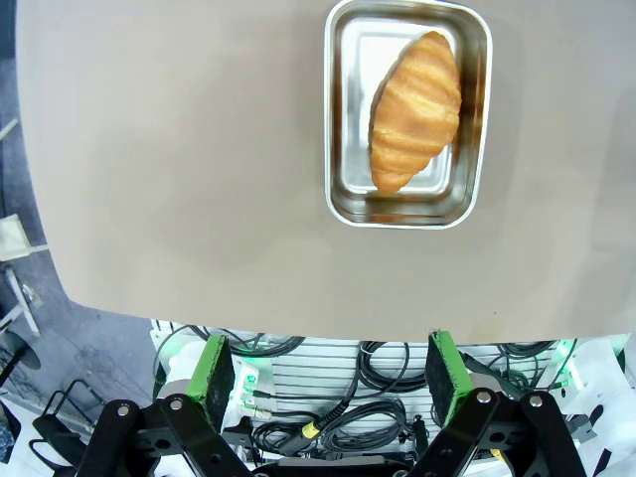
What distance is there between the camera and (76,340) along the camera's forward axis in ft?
5.977

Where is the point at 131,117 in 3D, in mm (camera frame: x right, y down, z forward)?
(-190, -129, 320)

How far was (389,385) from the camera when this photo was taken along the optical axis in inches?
25.80

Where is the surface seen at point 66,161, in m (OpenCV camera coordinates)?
(-0.297, -0.097, 0.346)

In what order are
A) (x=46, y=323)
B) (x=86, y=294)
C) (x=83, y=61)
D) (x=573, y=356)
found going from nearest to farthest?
(x=83, y=61) → (x=86, y=294) → (x=573, y=356) → (x=46, y=323)

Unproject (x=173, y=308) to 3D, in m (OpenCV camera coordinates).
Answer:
(-0.186, 0.084, 0.434)

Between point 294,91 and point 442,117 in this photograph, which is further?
point 294,91

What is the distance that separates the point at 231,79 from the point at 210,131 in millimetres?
54

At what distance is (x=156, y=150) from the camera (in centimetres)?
33.6

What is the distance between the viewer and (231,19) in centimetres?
27.2

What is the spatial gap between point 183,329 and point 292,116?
0.464m

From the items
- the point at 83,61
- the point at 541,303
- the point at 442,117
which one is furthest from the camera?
the point at 541,303

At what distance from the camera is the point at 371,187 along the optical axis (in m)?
0.338

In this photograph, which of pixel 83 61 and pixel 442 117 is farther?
pixel 83 61

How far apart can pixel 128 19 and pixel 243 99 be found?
0.152m

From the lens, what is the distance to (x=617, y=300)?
386 mm

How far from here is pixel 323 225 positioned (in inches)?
14.31

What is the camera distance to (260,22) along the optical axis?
273 mm

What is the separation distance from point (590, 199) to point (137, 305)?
0.577 m

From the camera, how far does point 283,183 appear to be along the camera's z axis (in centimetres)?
34.6

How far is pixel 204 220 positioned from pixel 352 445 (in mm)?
650

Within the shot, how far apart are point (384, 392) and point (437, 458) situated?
0.642 m

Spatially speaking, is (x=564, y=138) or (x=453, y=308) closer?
(x=564, y=138)
